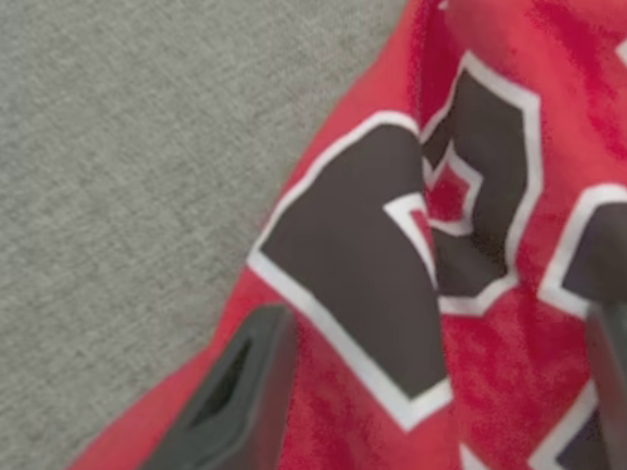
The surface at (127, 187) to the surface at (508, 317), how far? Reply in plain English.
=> approx 80 mm
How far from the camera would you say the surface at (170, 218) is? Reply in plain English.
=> 147 mm or so.
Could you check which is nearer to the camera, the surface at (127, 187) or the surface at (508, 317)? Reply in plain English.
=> The surface at (508, 317) is in front.
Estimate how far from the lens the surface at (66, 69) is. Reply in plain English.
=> That's 166 mm.
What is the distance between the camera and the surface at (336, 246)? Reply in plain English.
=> Estimated at 109 mm.
